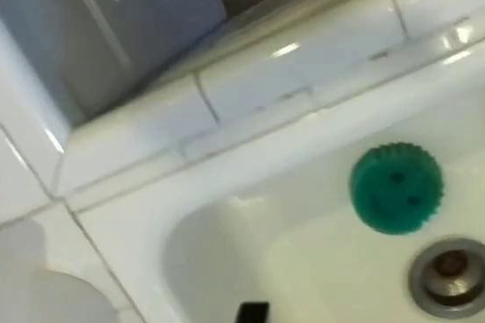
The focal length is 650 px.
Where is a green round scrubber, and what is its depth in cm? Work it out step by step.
Location: (396, 188)
Edge pixels: (350, 188), (443, 188)
Apparent size = 443 - 350 = 93 px
Real size: about 10.1 cm
Depth = focal length * real size / apparent size = 650 * 10.1 / 93 = 70.6 cm
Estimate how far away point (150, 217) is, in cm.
53.4
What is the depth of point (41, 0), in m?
0.557
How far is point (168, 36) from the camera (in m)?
0.877
